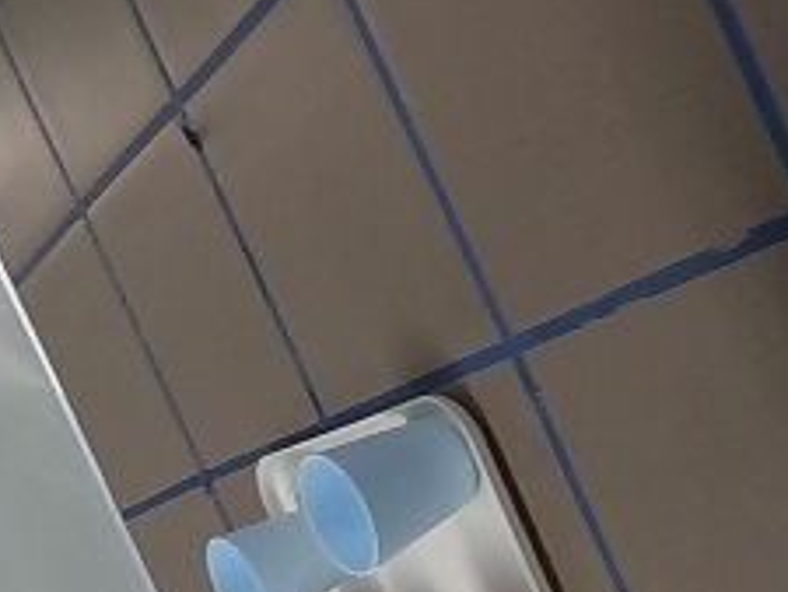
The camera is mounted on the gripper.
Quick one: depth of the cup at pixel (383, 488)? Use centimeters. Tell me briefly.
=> The depth of the cup at pixel (383, 488) is 91.9 centimeters.
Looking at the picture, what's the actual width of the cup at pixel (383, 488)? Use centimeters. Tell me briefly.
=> Edge to edge, the cup at pixel (383, 488) spans 6.4 centimeters.
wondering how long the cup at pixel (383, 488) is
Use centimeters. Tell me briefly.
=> The span of the cup at pixel (383, 488) along its longest direction is 10.3 centimeters.
